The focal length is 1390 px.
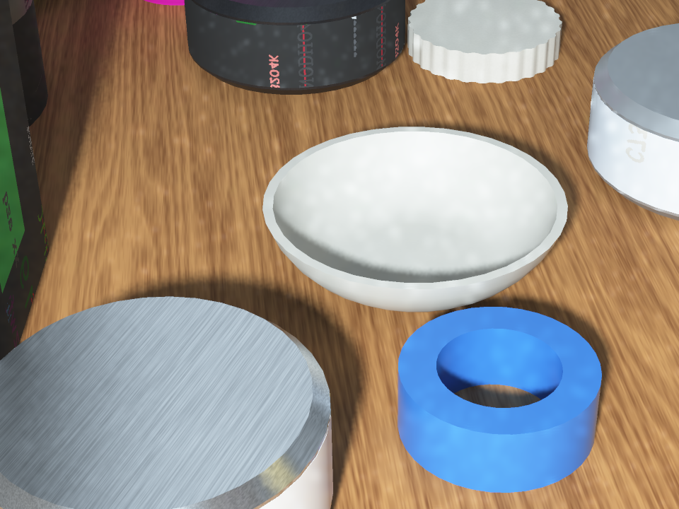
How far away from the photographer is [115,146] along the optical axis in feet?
1.60

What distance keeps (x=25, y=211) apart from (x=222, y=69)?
13.6cm

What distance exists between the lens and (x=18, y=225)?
1.296 feet

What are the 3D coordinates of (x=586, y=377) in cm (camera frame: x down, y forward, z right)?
(3.1, 34.9, 6.2)

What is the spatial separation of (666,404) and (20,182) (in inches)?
7.47

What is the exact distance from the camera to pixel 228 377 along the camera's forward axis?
1.071 feet

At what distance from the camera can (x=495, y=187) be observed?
436 millimetres

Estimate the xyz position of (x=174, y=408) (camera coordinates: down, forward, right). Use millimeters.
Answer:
(35, 317, -38)

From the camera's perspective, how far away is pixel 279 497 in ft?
0.99

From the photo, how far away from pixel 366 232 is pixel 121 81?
5.71 inches

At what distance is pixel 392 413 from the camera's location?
368 mm

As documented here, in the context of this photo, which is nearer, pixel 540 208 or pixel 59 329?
pixel 59 329

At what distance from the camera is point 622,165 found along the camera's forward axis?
0.44 metres

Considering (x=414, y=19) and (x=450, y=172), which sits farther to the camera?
(x=414, y=19)

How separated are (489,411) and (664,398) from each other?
2.35 inches

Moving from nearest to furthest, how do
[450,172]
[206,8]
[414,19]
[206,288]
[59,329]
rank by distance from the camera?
[59,329] < [206,288] < [450,172] < [206,8] < [414,19]

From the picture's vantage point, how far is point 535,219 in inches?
16.49
